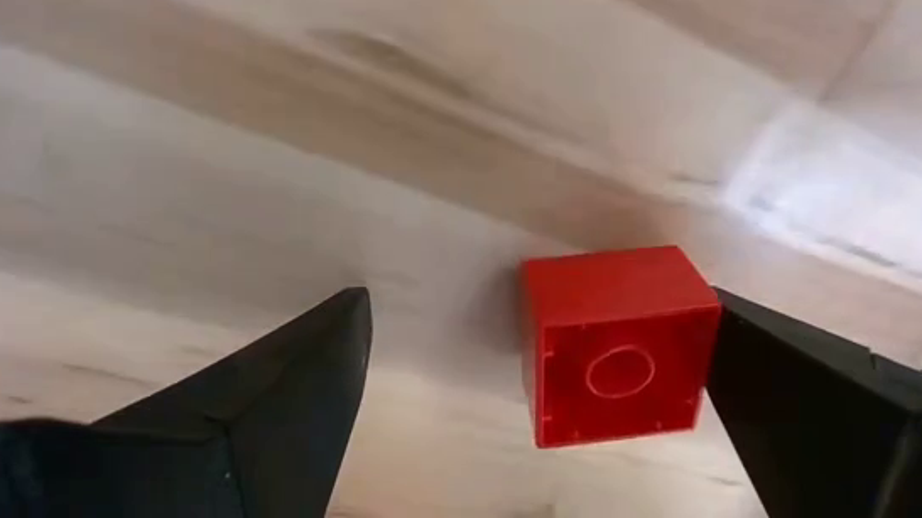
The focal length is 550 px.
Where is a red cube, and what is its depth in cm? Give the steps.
Location: (622, 306)
Endpoints: (614, 251), (632, 436)
Span in the image = √((632 − 614)² + (436 − 251)²) = 186 px
Actual span ≈ 3.5 cm
Distance from the camera = focal length × actual span ÷ span in the image = 550 × 3.5 ÷ 186 = 10.3 cm
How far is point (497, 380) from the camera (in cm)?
13.0
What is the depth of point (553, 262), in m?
0.11
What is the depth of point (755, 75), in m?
0.10
